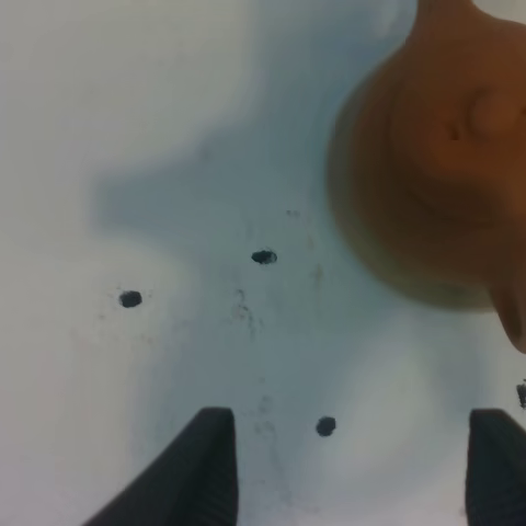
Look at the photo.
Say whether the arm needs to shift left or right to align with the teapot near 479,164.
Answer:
right
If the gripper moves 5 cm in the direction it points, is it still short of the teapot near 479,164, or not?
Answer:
Yes.
